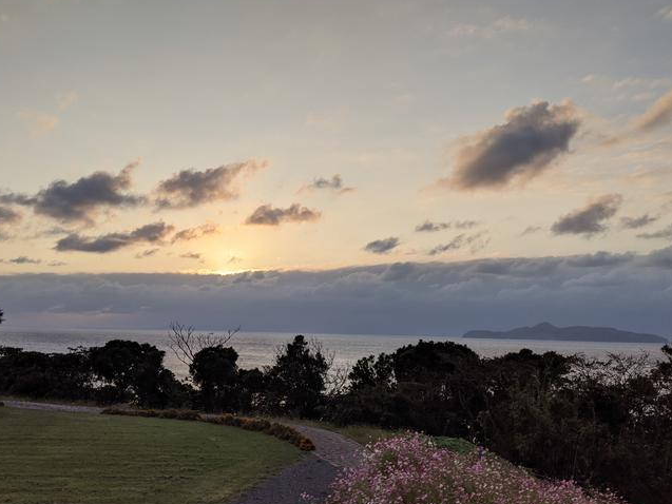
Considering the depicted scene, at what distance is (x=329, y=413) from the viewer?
88.8ft

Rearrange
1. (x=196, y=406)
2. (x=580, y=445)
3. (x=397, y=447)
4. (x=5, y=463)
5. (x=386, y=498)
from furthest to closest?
(x=196, y=406)
(x=580, y=445)
(x=5, y=463)
(x=397, y=447)
(x=386, y=498)

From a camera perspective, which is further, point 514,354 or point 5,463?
point 514,354

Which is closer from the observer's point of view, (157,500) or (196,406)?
(157,500)

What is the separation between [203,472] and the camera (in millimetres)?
14471

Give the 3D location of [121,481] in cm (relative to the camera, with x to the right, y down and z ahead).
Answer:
(-547, 587, 1319)

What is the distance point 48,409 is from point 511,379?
21.8 m

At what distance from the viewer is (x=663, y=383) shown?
22566 mm

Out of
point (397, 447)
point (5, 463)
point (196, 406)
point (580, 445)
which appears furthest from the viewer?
point (196, 406)

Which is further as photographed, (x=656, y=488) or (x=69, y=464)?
(x=656, y=488)

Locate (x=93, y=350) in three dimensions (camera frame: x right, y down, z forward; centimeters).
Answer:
(-1756, 717, 3758)

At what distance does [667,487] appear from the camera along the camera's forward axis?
1812cm

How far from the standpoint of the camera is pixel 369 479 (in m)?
10.3

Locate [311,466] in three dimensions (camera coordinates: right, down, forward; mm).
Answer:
(-741, 6474, 15860)

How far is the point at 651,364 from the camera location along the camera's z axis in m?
25.0

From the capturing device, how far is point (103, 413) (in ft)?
82.2

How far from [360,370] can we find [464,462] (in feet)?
71.9

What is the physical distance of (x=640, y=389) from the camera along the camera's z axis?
874 inches

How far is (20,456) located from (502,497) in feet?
46.3

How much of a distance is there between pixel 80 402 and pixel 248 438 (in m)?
16.5

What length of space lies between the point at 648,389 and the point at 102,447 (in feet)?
68.6

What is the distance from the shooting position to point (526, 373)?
2268 centimetres

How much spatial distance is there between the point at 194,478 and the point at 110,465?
2.76 metres
